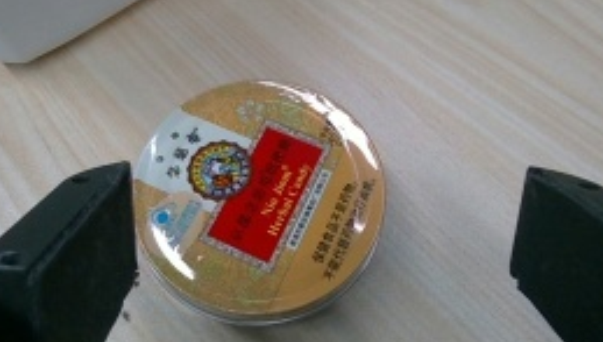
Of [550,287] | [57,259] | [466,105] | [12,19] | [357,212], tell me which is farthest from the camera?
[466,105]

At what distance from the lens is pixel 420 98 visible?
0.183 metres

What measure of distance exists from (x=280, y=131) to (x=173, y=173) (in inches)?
1.28

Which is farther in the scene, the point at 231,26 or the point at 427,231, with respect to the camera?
the point at 231,26

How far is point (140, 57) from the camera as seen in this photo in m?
0.186

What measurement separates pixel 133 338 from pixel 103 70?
9.7 centimetres

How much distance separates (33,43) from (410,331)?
156 mm

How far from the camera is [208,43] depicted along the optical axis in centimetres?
19.0

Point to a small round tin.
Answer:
(261, 196)

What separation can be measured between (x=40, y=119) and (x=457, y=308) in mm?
151

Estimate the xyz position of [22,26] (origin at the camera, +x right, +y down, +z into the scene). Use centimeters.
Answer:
(-9.4, -4.8, 16.2)

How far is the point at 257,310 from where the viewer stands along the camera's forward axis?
0.409 feet

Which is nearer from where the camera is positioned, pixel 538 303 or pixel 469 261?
pixel 538 303

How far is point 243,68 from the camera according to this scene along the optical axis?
0.186 metres

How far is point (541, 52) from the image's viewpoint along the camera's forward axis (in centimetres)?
19.4

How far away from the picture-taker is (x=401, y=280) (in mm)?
154

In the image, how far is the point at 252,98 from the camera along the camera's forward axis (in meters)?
0.150

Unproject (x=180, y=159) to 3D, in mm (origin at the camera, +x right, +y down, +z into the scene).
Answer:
(-34, -3, 141)
